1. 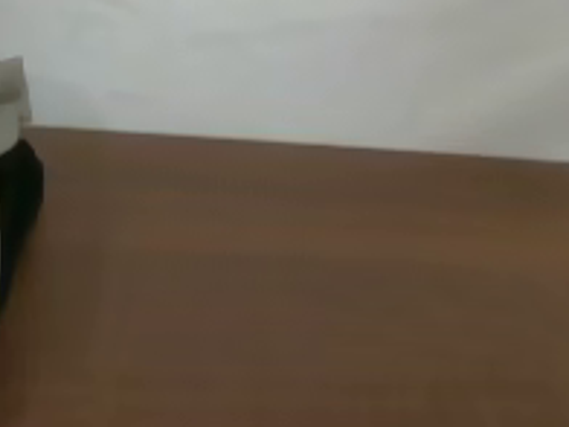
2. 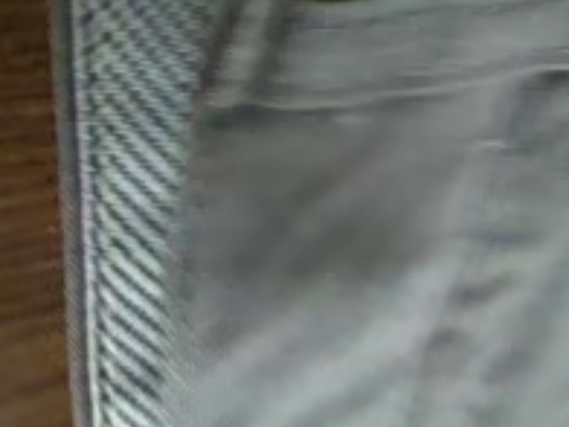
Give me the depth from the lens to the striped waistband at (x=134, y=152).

Roughly 4.3 inches from the viewpoint.

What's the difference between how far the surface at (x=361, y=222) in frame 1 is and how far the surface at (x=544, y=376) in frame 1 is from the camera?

Around 4.7 inches, I think.

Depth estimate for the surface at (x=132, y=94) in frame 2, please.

That's 4.2 inches.

